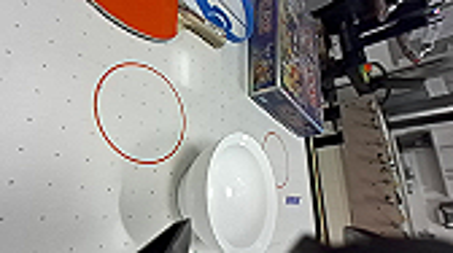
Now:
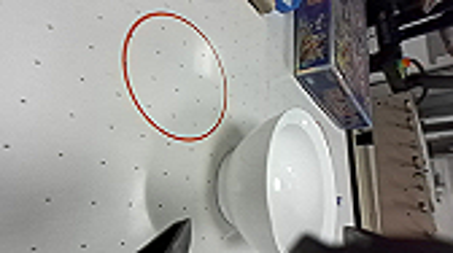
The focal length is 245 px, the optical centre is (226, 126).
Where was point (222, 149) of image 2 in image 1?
[182, 166]
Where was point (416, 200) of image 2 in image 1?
[383, 194]
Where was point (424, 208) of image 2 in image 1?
[390, 200]
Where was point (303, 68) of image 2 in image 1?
[256, 89]
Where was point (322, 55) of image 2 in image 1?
[270, 78]
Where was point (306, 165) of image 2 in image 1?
[252, 174]
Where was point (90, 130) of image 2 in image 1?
[71, 164]
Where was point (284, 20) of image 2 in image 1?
[238, 49]
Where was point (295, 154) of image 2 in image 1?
[242, 166]
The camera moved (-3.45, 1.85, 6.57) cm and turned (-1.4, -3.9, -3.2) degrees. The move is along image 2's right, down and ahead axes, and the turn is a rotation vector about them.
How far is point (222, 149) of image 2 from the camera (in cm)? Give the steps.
Match in image 1: (182, 166)
Lens distortion: small
With the camera's turn undone = (182, 166) rotated by (1.4, 3.9, 3.2) degrees = (197, 157)
Disparity in x = 197 − 222 = -25 px
Pixels from centre = 197 − 226 = -29 px
Depth = (focal length × move right − pixels from centre × move ahead) ÷ disparity = (245 × (-3.45) − (-29) × 6.57) ÷ (-25) = (-845.25 − (-190.53)) ÷ (-25) = -654.72 ÷ (-25) = 26.2 cm
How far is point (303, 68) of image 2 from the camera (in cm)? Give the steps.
Match in image 1: (256, 89)
Lens distortion: small
With the camera's turn undone = (256, 89) rotated by (1.4, 3.9, 3.2) degrees = (275, 85)
Disparity in x = 275 − 303 = -28 px
Pixels from centre = 275 − 226 = 49 px
Depth = (focal length × move right − pixels from centre × move ahead) ÷ disparity = (245 × (-3.45) − 49 × 6.57) ÷ (-28) = (-845.25 − 321.93) ÷ (-28) = -1167.18 ÷ (-28) = 41.7 cm
